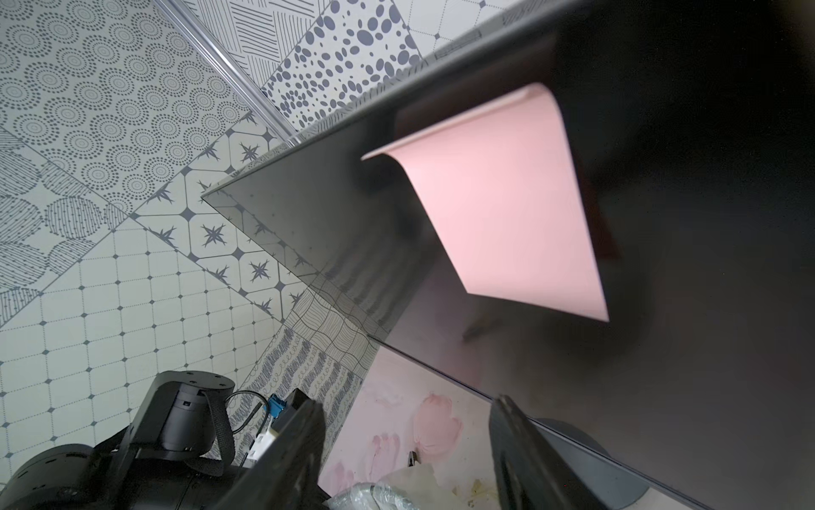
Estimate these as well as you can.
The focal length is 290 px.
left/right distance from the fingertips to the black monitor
2.4 inches right

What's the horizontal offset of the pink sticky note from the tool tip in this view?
1.0 inches right

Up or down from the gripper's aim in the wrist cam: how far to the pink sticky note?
2.5 inches up

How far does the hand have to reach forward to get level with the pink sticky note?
roughly 0.6 inches

